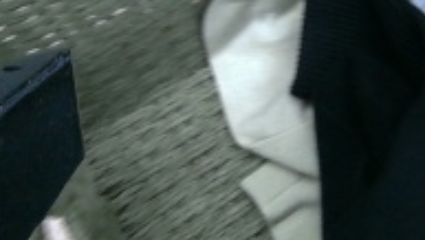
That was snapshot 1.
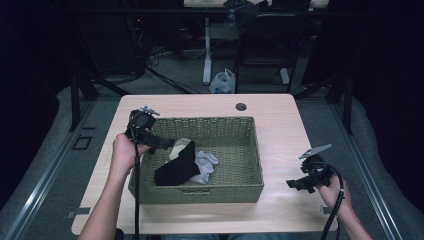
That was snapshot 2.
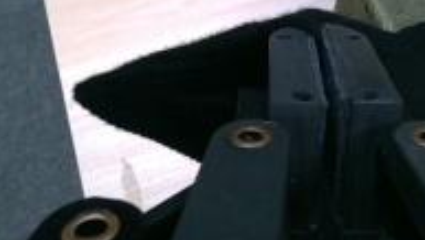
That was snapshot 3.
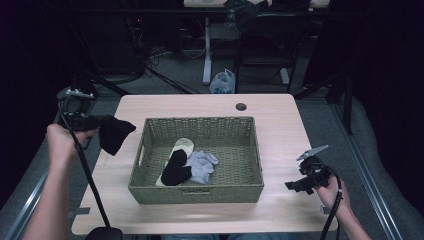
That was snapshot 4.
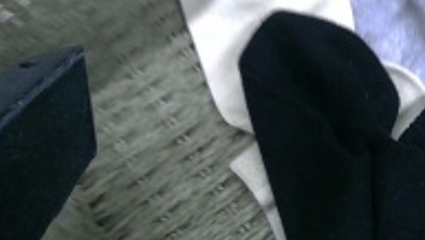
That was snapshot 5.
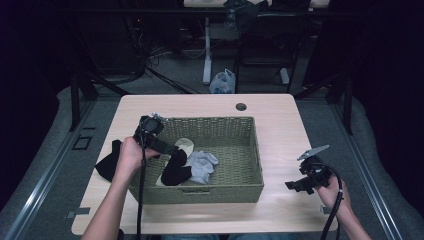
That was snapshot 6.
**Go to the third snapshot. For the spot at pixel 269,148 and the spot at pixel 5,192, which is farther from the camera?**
The spot at pixel 5,192.

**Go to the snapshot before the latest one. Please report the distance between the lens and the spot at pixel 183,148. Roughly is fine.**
0.23 m.

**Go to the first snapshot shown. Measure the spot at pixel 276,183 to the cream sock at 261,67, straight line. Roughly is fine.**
0.06 m.

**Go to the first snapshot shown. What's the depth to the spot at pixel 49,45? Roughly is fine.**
0.25 m.

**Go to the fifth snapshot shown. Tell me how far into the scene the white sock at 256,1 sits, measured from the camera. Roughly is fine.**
0.23 m.

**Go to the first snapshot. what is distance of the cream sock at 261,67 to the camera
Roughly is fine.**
0.26 m.

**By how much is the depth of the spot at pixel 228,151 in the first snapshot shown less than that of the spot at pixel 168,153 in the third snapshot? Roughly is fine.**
0.08 m.

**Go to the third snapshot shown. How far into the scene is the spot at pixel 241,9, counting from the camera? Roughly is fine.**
0.37 m.

